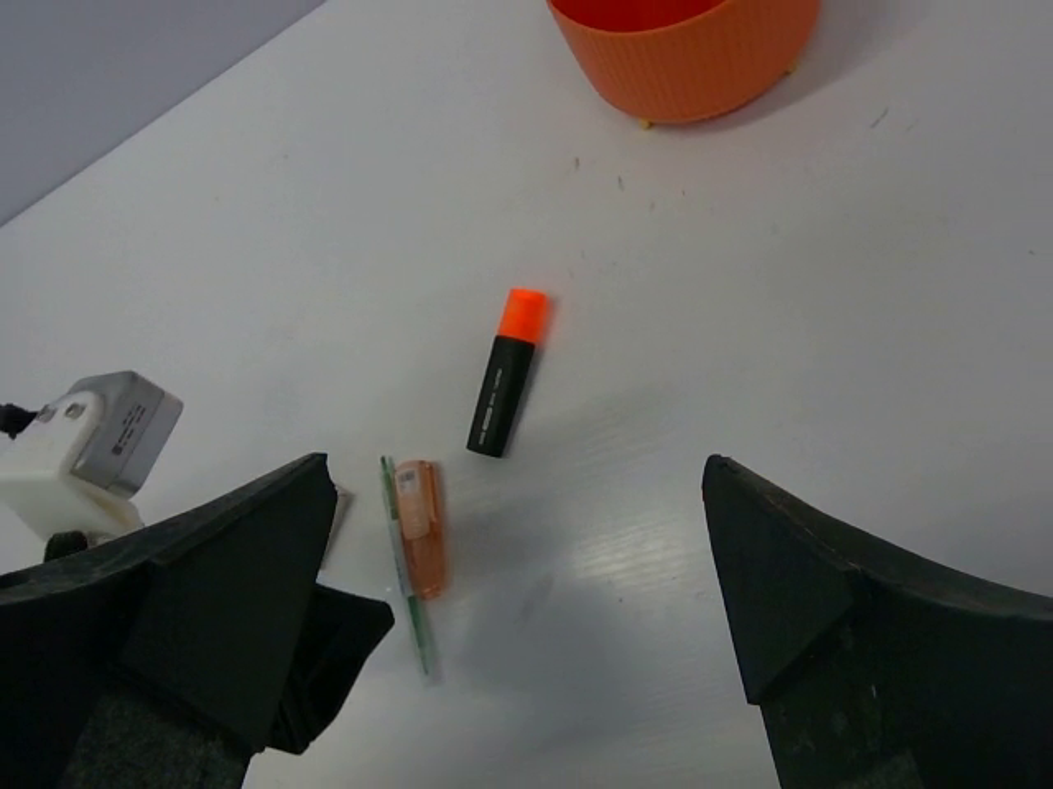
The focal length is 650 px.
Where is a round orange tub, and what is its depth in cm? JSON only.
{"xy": [675, 61], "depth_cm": 33.1}
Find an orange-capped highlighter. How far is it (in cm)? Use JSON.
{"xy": [520, 329], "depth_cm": 39.2}
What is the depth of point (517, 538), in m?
0.377
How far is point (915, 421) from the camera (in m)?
0.309
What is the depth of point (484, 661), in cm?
36.6
